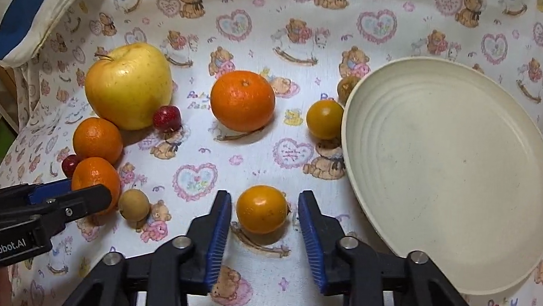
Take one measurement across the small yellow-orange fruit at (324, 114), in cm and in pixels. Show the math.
True size ~ 3.2 cm
Edge pixels: (321, 143), (326, 98)
Size in pixels = sqrt((326 - 321)**2 + (143 - 98)**2) = 45 px
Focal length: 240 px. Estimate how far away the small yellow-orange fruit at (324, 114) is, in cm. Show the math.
Depth = focal length * true size / size in pixels = 240 * 3.2 / 45 = 17.1 cm
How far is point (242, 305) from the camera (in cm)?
10.9
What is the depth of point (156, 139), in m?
0.206
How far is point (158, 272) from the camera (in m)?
0.061
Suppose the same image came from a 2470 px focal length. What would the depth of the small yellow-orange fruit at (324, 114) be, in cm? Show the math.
Depth = focal length * true size / size in pixels = 2470 * 3.2 / 45 = 175.6 cm
